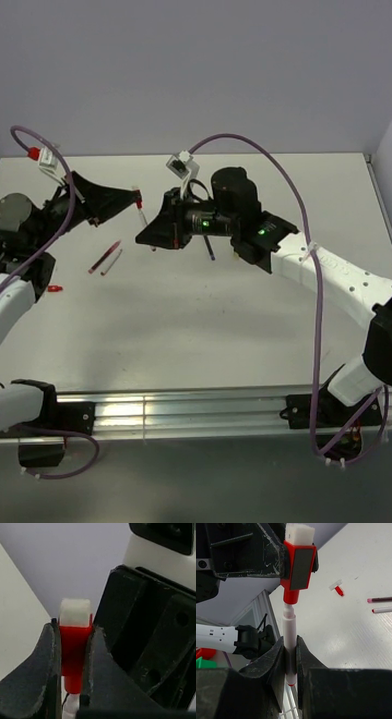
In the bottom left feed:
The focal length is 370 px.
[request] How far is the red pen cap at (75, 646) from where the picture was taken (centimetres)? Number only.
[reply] 11.8
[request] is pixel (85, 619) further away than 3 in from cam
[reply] Yes.
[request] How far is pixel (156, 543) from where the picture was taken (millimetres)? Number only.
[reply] 212
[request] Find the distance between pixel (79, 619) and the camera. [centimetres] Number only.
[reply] 13.5
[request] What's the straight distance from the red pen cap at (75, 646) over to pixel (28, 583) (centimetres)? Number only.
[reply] 79.5
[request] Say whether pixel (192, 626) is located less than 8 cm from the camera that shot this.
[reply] No.
